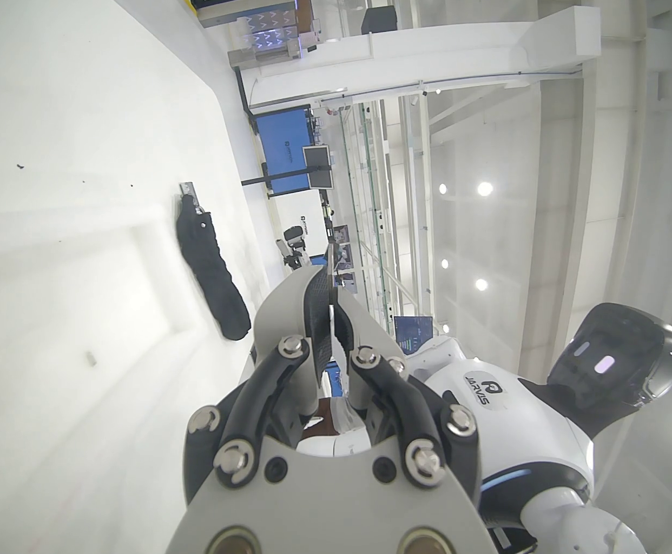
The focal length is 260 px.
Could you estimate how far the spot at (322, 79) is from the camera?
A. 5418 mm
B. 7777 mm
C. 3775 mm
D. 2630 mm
C

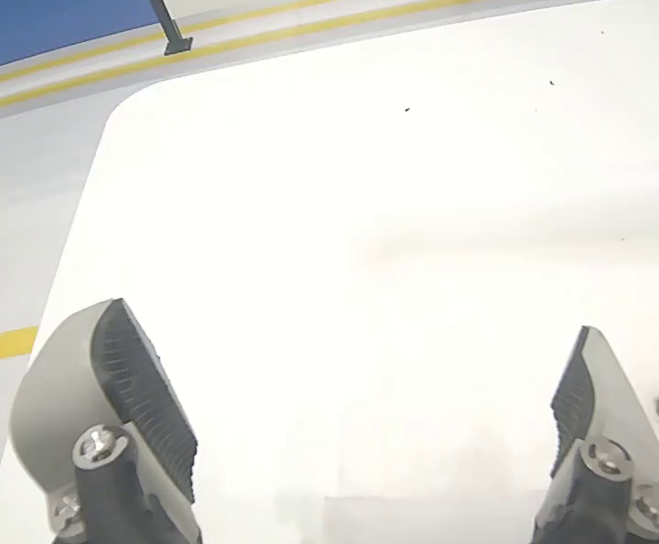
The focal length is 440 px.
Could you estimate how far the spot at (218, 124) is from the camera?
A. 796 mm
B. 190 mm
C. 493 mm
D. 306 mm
D

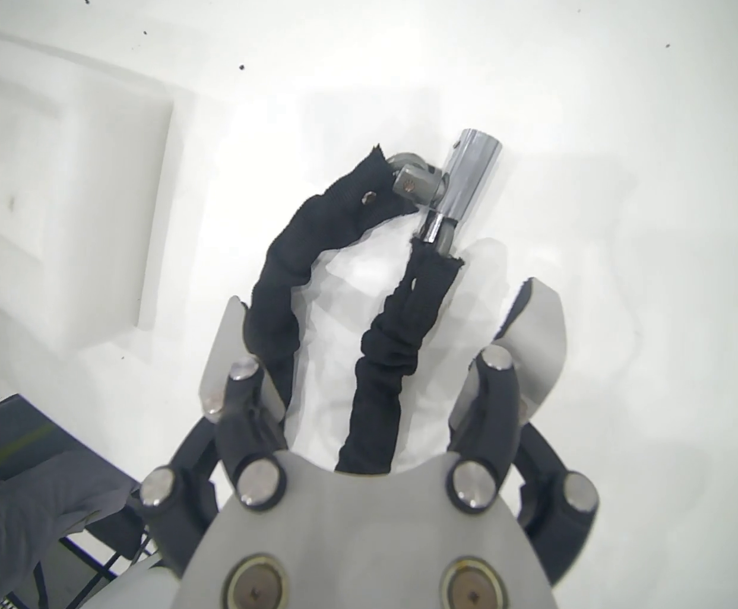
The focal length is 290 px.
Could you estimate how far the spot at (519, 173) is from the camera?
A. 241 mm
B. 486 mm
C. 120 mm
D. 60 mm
C

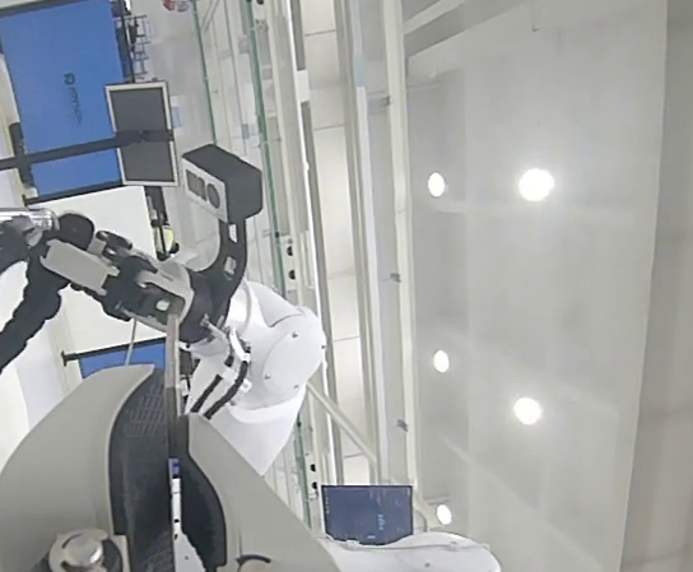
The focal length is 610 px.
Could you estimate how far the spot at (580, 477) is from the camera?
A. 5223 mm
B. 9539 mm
A

